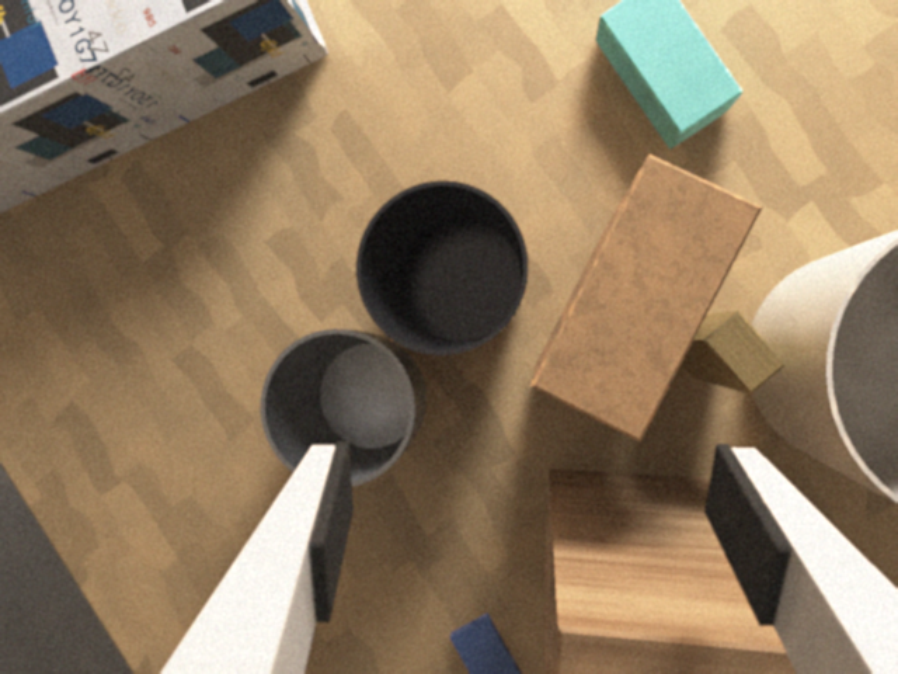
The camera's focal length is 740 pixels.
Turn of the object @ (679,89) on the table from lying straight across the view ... 57°
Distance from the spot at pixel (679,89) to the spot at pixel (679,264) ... 5 inches
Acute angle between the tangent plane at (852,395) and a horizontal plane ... 0°
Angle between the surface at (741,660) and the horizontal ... 0°
